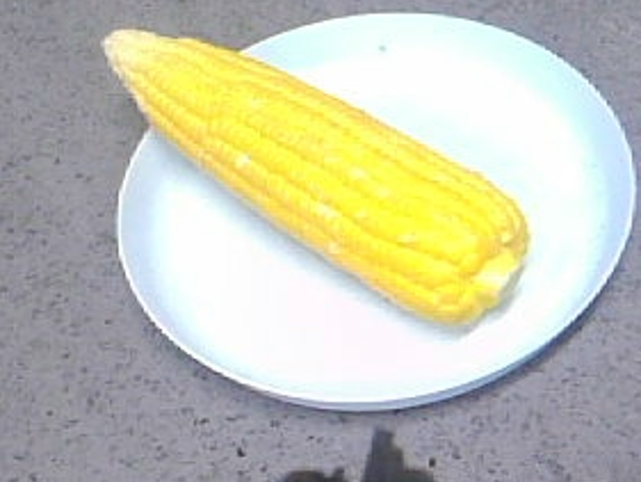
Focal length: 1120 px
Checking: how far is the spot at pixel (509, 78) from the spot at pixel (190, 49)?
[1] 0.124 meters
[2] 0.189 meters
[3] 0.081 meters
[4] 0.289 meters
Answer: [1] 0.124 meters
Checking: how far is the spot at pixel (185, 53) from the spot at pixel (564, 179)?
[1] 0.291 meters
[2] 0.145 meters
Answer: [2] 0.145 meters
Checking: how far is the spot at pixel (5, 110) from the spot at pixel (334, 384)?
[1] 0.122 meters
[2] 0.619 meters
[3] 0.210 meters
[4] 0.360 meters
Answer: [3] 0.210 meters
Work out how far the spot at pixel (564, 179) is from the camera's viewpoint.
[1] 0.273 meters
[2] 0.408 meters
Answer: [2] 0.408 meters
Work out how far the spot at pixel (386, 380) is from the camera's viewpoint.
[1] 0.551 meters
[2] 0.360 meters
Answer: [2] 0.360 meters
Estimate how far from the lens the spot at pixel (190, 49) is.
[1] 0.414 meters
[2] 0.708 meters
Answer: [1] 0.414 meters
